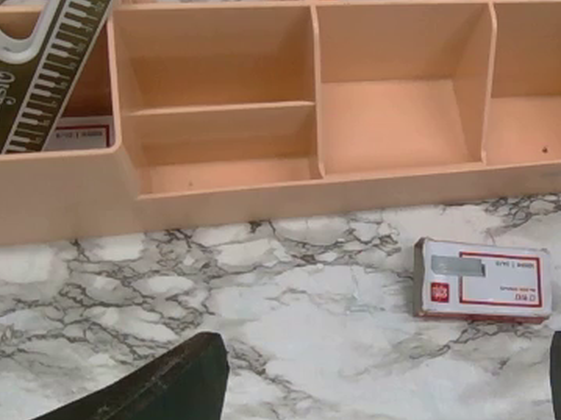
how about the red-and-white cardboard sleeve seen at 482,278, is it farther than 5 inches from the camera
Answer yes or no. Yes.
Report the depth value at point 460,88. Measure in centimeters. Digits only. 34.3
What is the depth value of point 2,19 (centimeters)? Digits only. 28.9
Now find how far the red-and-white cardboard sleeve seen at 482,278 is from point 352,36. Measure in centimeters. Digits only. 13.2
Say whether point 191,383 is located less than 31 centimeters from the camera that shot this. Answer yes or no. Yes.
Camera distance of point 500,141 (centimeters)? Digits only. 37.1
